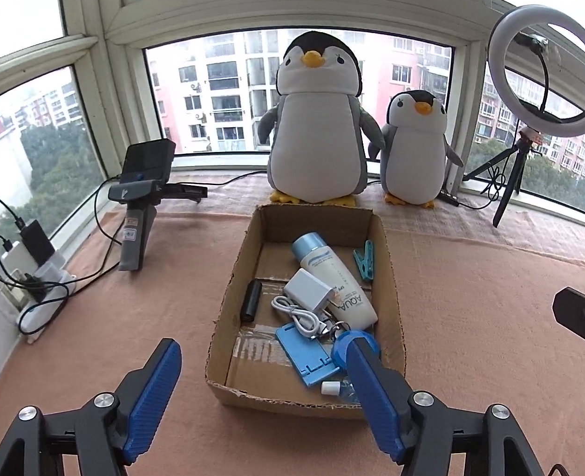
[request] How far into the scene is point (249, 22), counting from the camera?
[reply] 0.416m
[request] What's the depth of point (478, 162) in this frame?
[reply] 0.540m
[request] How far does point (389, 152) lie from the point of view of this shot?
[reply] 0.482m
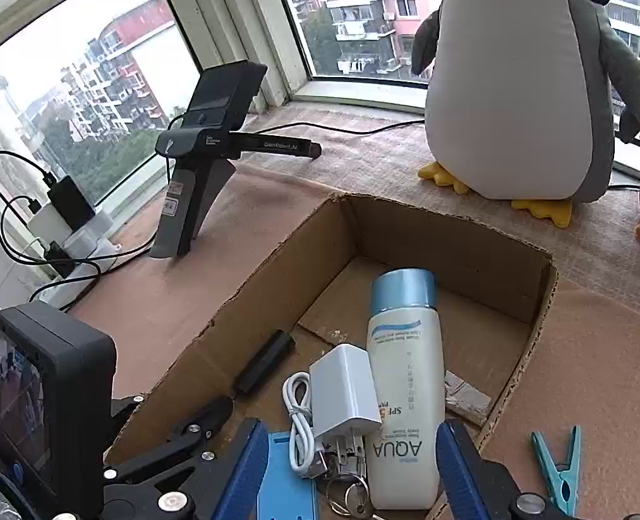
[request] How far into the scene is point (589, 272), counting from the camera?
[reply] 0.252m
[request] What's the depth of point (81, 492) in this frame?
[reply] 0.108m
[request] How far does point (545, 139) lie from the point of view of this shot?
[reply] 0.258m
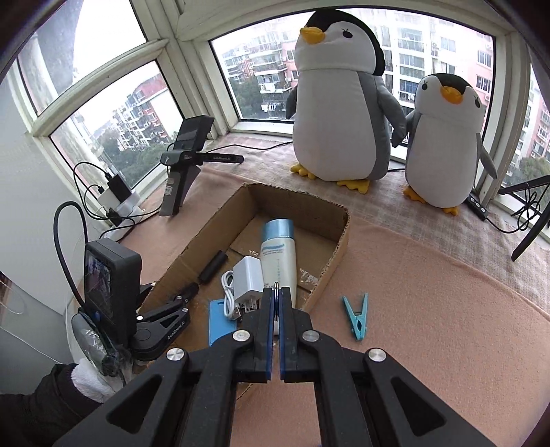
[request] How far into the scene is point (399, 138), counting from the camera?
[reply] 0.259m
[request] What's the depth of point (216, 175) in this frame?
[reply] 0.462m
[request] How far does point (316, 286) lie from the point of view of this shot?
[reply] 0.189m
